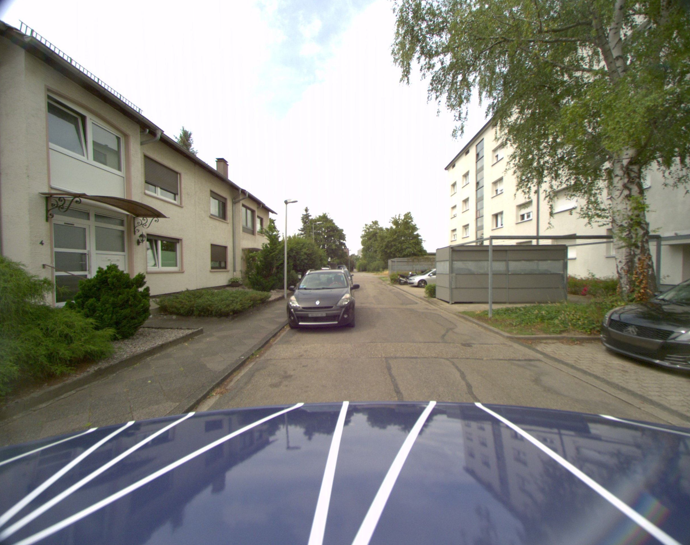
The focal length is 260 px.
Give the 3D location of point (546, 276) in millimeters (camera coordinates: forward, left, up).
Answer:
(9839, -7796, -162)

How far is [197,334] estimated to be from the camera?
6170 mm

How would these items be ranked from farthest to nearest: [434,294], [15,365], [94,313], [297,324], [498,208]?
[498,208] > [434,294] > [297,324] > [94,313] > [15,365]

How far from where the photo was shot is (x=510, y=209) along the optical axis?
19.6 m

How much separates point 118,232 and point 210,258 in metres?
5.76

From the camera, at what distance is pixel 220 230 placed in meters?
14.0

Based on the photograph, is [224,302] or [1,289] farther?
[224,302]

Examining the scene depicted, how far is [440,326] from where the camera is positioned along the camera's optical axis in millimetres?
7352

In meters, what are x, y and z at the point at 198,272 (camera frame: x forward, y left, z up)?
(11.83, 6.71, -0.01)

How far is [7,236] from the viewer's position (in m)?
5.24

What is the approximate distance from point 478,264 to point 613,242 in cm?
388

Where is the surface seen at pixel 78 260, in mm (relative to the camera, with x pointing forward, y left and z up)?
(7757, 7979, 349)

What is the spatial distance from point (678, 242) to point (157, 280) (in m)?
18.6

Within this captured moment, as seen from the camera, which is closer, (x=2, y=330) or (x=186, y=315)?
(x=2, y=330)

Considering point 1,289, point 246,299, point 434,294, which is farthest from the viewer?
point 434,294

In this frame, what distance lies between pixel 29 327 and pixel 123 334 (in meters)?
1.41

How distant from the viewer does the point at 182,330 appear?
21.0 ft

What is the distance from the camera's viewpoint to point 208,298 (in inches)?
305

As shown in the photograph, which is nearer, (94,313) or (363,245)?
(94,313)

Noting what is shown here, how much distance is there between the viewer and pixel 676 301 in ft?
14.5

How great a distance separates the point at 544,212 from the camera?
16.1m

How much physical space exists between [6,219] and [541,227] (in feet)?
73.5

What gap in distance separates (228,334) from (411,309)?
22.6 feet
